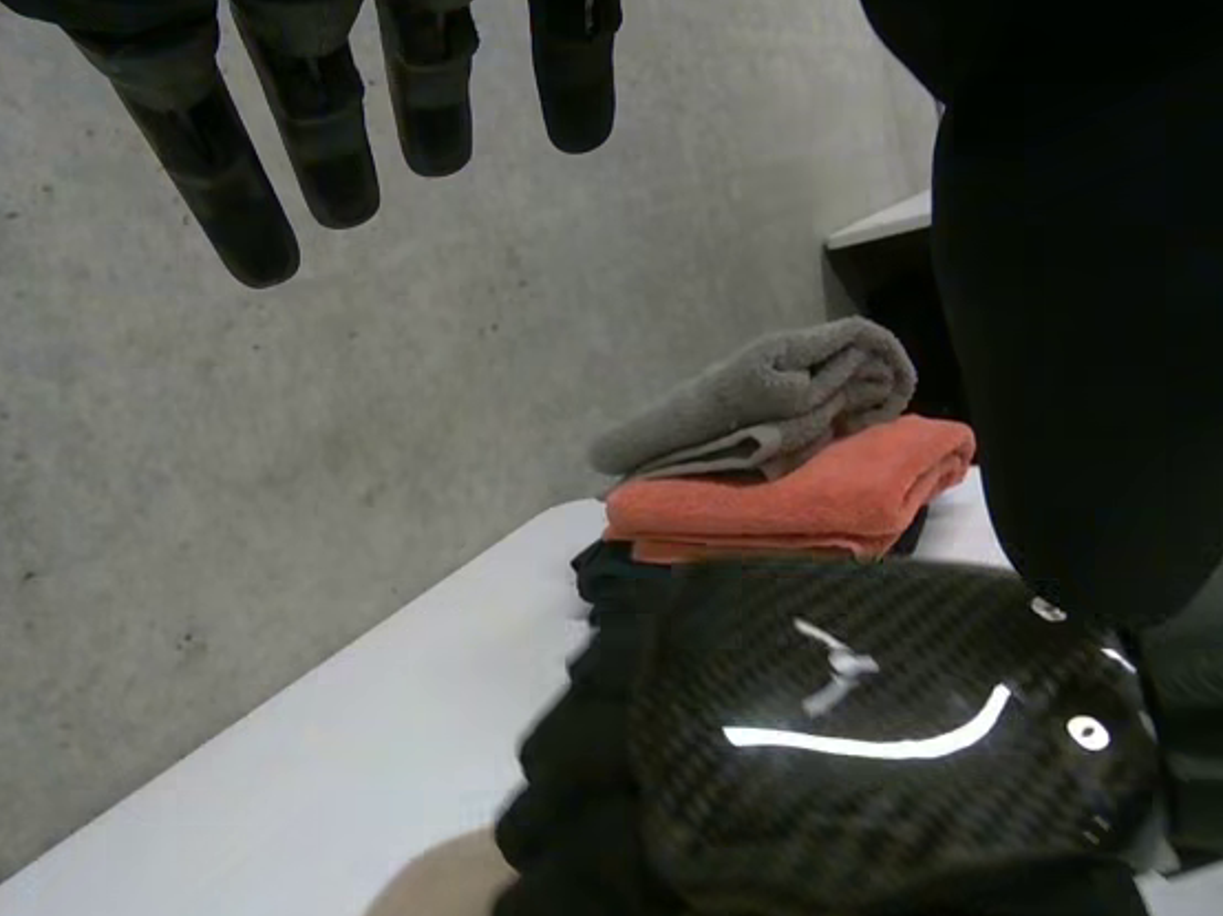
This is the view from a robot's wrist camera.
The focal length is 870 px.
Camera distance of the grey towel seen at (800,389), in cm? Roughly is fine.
55 cm
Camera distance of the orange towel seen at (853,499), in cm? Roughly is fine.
50 cm
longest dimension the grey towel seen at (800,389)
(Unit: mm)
203 mm
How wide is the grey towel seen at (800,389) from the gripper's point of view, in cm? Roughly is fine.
8 cm
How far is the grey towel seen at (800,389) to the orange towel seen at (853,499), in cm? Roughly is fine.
9 cm
